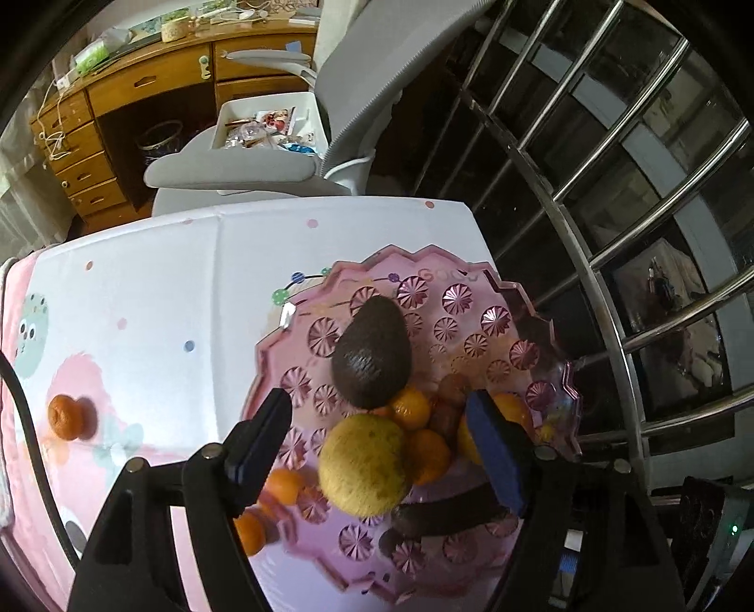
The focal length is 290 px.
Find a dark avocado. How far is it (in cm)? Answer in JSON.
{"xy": [372, 353], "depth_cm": 18.5}
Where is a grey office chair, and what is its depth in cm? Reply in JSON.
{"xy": [245, 165], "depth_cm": 29.4}
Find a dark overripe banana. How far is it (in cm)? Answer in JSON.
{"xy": [448, 513], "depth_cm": 17.0}
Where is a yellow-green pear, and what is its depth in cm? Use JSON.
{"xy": [363, 464], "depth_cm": 15.2}
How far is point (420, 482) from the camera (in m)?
0.20
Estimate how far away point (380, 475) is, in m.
0.15
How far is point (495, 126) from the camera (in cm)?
40.9
